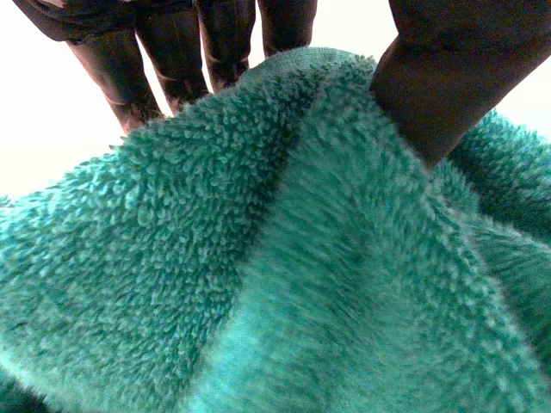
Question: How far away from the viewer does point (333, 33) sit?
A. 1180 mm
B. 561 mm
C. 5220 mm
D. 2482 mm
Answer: B. 561 mm

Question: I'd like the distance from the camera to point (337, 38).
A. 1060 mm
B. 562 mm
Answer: B. 562 mm

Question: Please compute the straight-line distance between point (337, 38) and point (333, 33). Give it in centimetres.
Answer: 1.0 cm.

